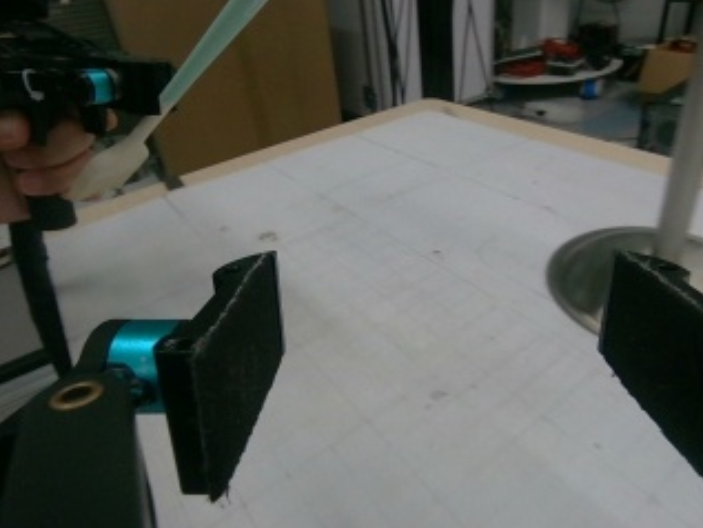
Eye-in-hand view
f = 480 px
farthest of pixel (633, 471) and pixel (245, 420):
Pixel (633, 471)
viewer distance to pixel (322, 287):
36.7 centimetres
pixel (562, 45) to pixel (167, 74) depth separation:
241.9 centimetres
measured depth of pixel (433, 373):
27.9 centimetres
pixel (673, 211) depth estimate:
28.0 centimetres
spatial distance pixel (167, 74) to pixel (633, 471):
28.3 centimetres
